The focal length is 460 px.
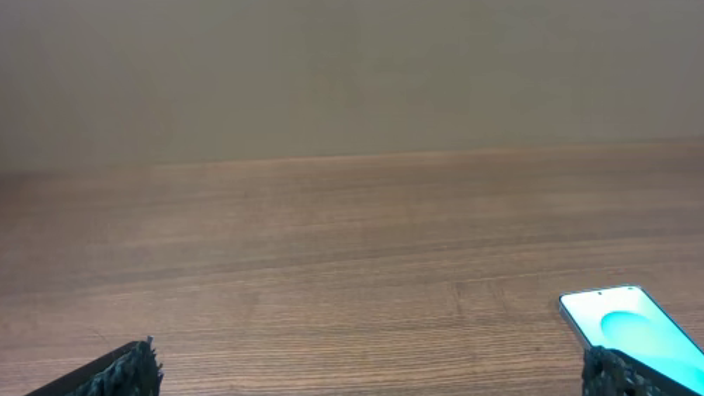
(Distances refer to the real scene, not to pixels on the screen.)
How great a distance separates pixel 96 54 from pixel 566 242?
0.567 meters

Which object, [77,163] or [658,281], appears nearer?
[658,281]

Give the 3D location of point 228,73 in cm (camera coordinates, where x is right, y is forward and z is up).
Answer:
(-15.1, 57.3, 15.3)

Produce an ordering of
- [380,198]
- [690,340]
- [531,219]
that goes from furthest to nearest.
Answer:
[380,198]
[531,219]
[690,340]

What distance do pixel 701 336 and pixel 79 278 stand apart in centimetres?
50.5

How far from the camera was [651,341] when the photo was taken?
0.961ft

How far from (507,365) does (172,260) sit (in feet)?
1.011

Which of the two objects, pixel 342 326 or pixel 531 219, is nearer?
pixel 342 326

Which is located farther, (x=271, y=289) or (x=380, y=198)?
(x=380, y=198)

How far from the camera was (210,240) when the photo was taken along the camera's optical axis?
1.501 feet

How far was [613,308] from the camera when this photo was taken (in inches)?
12.77

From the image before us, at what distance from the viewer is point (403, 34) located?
0.548 metres

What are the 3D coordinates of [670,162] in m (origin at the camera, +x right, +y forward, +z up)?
(0.403, 0.549, 0.046)

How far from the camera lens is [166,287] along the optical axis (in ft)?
1.308

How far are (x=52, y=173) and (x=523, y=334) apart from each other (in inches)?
24.35

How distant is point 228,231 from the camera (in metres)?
0.471

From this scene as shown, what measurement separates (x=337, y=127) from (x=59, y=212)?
338 millimetres

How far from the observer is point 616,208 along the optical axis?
46.1cm

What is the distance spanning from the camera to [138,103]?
0.592 meters

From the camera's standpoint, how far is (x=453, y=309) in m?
0.348

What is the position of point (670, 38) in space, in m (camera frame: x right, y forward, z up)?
(0.401, 0.549, 0.201)

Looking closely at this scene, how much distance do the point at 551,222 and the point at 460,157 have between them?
0.575 ft

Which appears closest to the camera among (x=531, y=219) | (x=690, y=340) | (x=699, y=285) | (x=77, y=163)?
(x=690, y=340)
